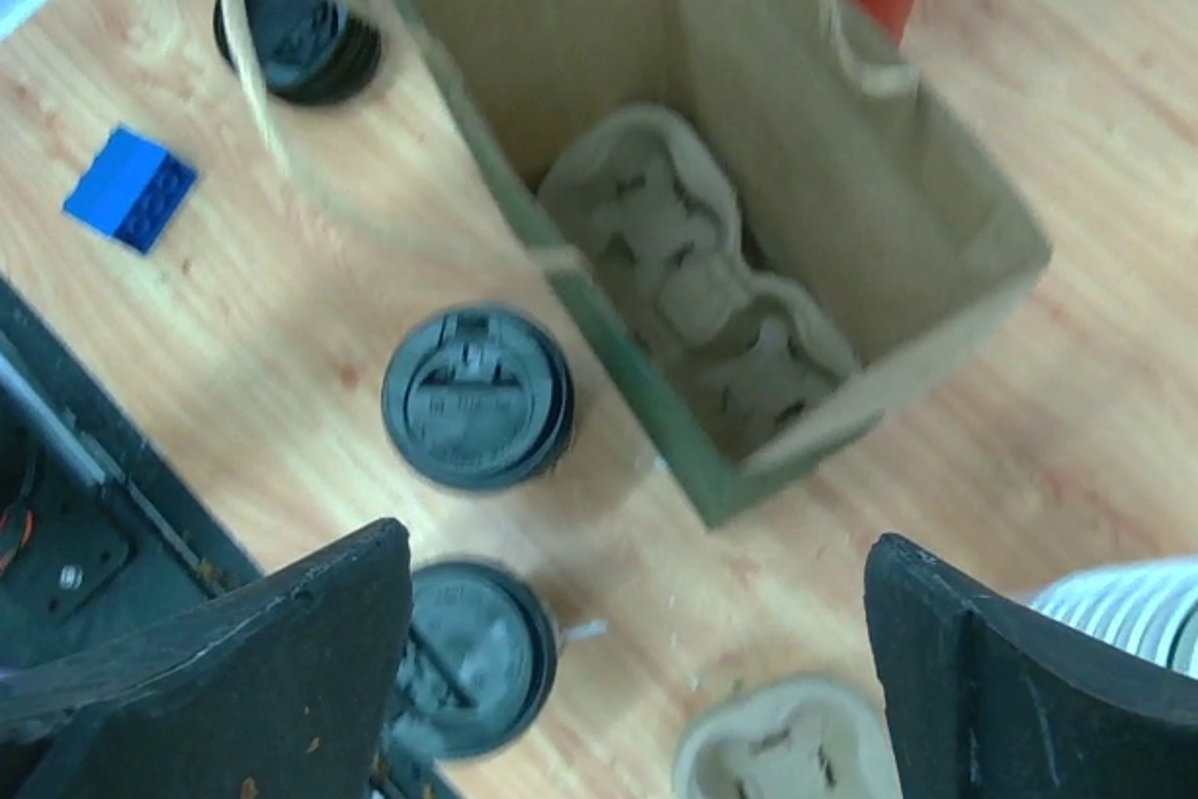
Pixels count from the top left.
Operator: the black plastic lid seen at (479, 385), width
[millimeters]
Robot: 87 mm
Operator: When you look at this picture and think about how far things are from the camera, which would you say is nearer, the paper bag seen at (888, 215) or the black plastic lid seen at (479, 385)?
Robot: The paper bag
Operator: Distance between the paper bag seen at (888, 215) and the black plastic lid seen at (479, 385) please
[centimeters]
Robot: 19.4 cm
